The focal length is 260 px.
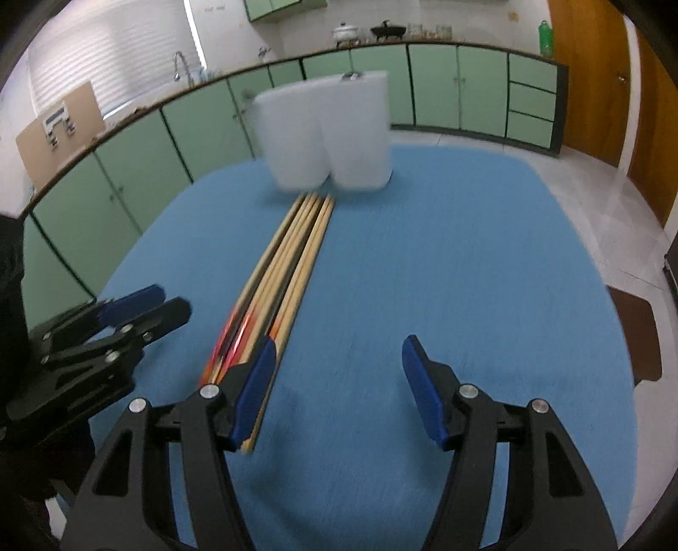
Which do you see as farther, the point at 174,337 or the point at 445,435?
the point at 174,337

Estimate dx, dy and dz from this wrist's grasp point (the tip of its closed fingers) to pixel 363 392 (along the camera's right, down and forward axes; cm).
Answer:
(1.2, 2.6, 0.3)

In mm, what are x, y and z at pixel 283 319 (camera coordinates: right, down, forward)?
(-37, 27, 168)

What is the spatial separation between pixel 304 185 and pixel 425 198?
0.138 metres

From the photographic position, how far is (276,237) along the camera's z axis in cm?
23.2

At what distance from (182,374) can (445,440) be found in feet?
0.577

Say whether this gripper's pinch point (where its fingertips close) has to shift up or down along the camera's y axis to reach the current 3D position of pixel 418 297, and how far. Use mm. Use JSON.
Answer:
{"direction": "up", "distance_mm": 24}

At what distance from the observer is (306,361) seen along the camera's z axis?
0.495 ft

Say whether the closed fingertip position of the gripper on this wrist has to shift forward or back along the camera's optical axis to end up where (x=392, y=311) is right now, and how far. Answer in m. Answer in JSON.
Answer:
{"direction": "forward", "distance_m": 0.035}

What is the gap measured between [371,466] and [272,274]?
0.152 metres

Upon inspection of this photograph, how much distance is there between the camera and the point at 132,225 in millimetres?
1002

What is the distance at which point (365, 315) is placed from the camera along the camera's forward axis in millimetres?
166

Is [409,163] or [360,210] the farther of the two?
[409,163]

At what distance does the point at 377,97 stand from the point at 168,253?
28.6 cm

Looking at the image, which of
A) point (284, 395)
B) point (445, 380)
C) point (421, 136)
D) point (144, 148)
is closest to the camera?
point (445, 380)

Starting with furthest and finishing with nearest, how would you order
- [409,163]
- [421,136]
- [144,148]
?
[421,136], [144,148], [409,163]

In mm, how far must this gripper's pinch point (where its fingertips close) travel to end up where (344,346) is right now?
25

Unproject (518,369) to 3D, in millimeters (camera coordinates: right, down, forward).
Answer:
(104, 54, 119)

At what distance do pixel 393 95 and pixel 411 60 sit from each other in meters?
0.340

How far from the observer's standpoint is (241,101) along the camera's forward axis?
4.305ft

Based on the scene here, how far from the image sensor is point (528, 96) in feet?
3.514

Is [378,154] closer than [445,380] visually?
No

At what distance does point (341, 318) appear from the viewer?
0.168m

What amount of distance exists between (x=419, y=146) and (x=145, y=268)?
15.94 inches

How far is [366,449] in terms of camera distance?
0.111 metres

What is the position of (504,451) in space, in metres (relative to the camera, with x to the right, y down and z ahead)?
(0.085, 0.089, 0.091)

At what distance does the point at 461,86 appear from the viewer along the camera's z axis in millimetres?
1303
